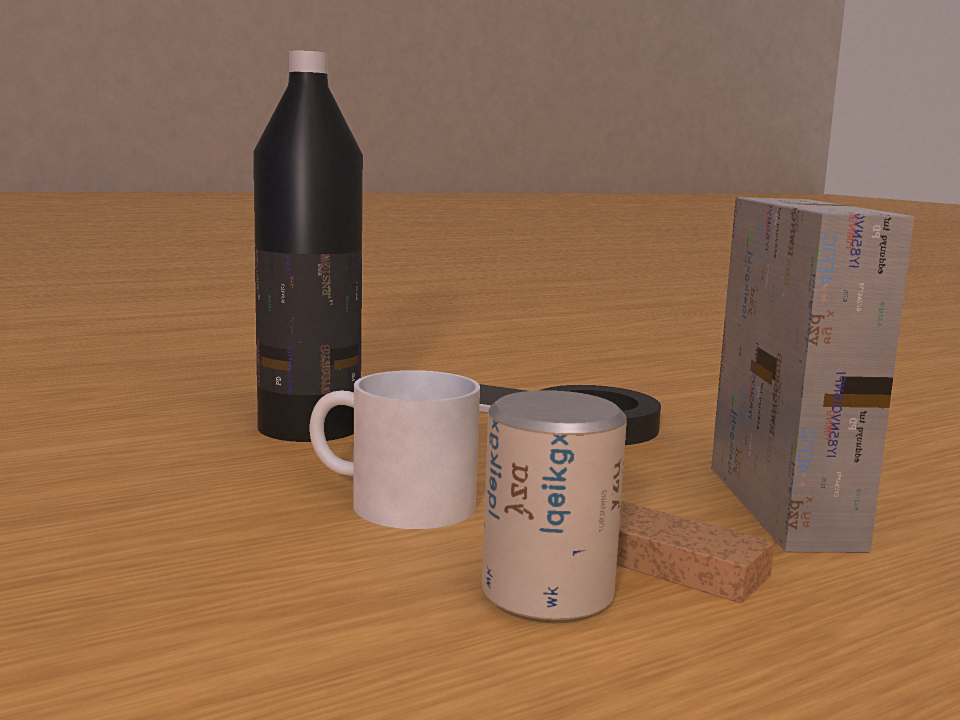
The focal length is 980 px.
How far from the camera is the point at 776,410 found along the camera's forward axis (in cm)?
63.9

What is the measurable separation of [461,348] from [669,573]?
2.125ft

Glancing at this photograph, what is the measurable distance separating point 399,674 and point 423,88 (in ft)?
13.71

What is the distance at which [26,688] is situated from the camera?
17.37 inches

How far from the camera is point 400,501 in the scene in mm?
632

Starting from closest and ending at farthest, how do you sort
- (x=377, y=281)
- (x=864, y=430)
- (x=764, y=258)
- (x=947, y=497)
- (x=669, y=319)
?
1. (x=864, y=430)
2. (x=764, y=258)
3. (x=947, y=497)
4. (x=669, y=319)
5. (x=377, y=281)

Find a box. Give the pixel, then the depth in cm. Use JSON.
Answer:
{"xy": [692, 553], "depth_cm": 56.0}

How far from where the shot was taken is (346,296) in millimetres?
798

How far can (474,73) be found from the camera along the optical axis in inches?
178.15

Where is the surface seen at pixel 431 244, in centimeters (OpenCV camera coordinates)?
(-11.6, -27.6, 233.9)

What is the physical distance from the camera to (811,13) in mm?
5567

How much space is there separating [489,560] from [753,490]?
238 mm

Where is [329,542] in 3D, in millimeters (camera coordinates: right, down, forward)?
(-94, 114, 611)

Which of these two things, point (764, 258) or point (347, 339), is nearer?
point (764, 258)

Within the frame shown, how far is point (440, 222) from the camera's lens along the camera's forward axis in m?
2.96

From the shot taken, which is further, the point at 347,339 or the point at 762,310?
the point at 347,339

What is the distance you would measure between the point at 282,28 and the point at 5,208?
1.55 metres

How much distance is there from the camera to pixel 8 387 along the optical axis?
0.94m
